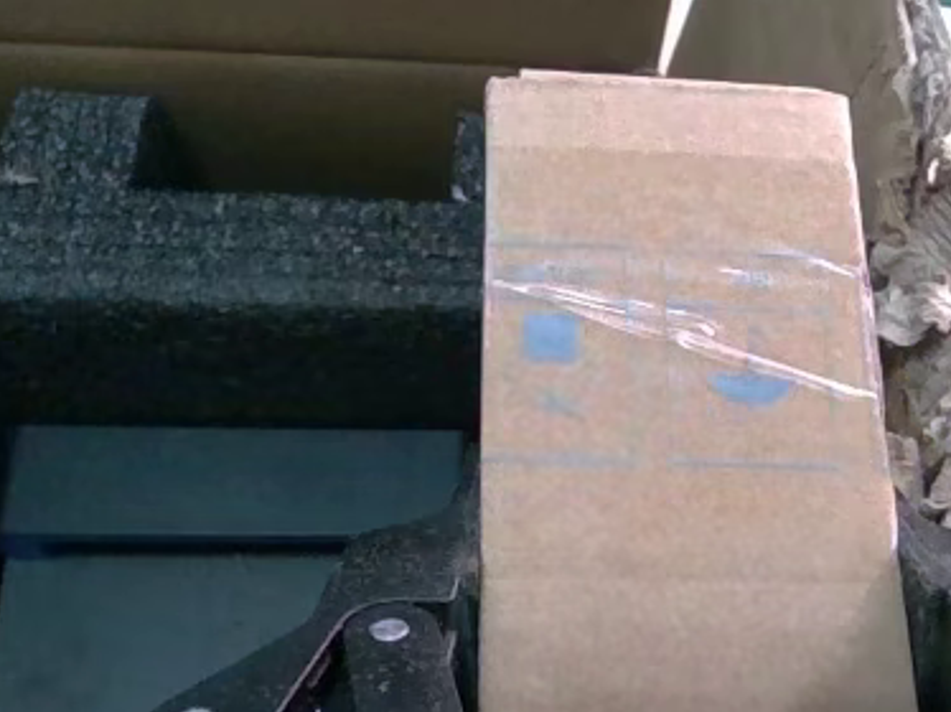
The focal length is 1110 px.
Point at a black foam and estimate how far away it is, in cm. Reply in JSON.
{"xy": [69, 296], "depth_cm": 32.1}
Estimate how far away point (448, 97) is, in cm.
37.5
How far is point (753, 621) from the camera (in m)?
0.132
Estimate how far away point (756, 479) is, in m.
0.138
